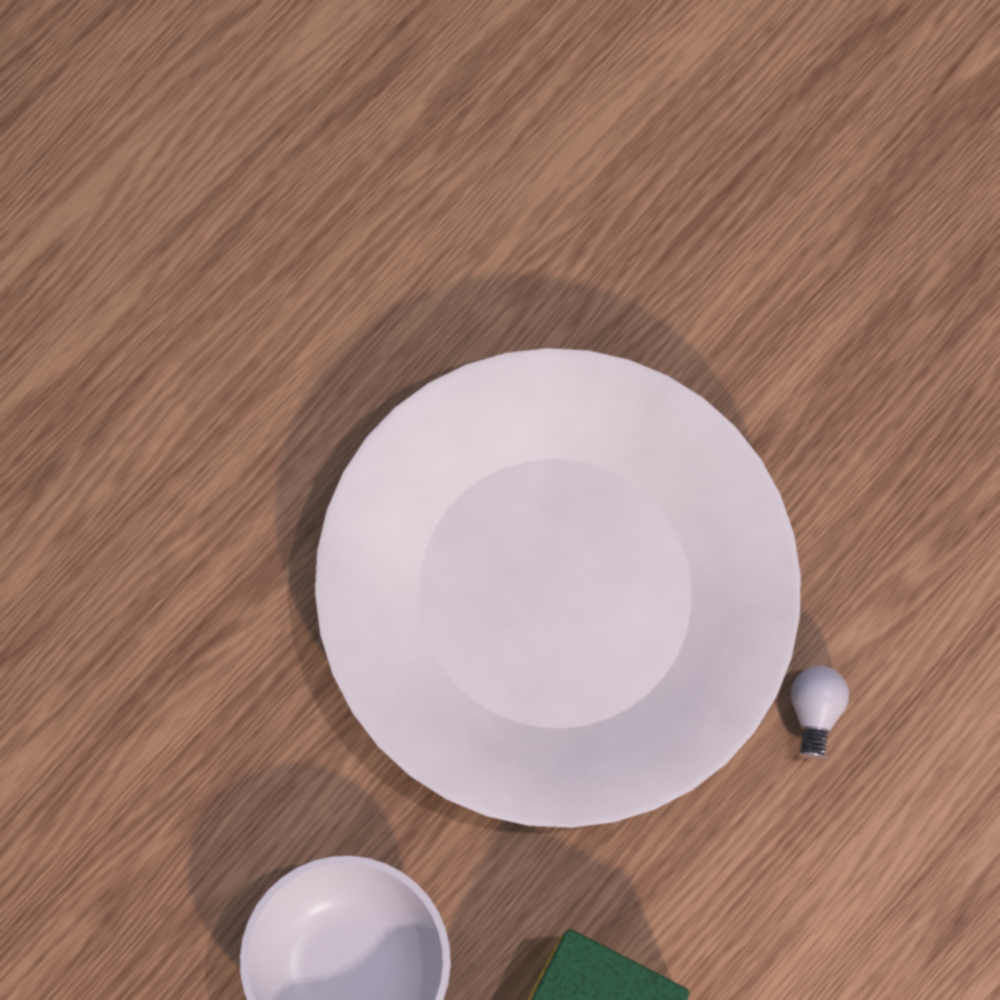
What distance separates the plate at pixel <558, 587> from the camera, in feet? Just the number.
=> 4.4
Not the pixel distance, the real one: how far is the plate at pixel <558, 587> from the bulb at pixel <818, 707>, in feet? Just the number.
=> 0.4
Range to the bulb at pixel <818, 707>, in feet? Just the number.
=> 4.3
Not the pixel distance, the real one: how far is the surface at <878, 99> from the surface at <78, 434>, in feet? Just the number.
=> 1.2
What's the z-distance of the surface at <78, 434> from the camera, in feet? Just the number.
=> 4.4
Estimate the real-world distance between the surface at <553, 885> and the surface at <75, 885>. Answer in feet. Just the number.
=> 0.6
